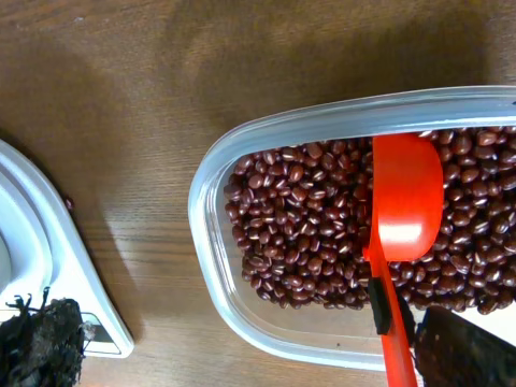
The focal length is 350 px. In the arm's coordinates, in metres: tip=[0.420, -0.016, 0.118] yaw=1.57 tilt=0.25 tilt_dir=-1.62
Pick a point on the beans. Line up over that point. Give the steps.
Beans: pixel (289, 225)
Spot straight below the gripper: (296, 204)
Error right in the picture ≈ -0.002 m
Error up in the picture ≈ -0.010 m
Picture right, in the arm's axes = (cos(yaw), sin(yaw)) = (cos(1.57), sin(1.57)) = (0.001, 1.000)
Picture up, in the arm's axes = (-sin(yaw), cos(yaw)) = (-1.000, 0.001)
Move = error right * picture right + error up * picture up = -0.002 * (0.001, 1.000) + (-0.010) * (-1.000, 0.001) = (0.010, -0.002) m
Target = tip + move = (0.420, -0.016) + (0.010, -0.002) = (0.430, -0.018) m
Length of the move = sqrt(0.010^2 + (-0.002)^2) = 0.010 m
Lined up before moving (within 0.02 m)? 0.010 < 0.02, so yes
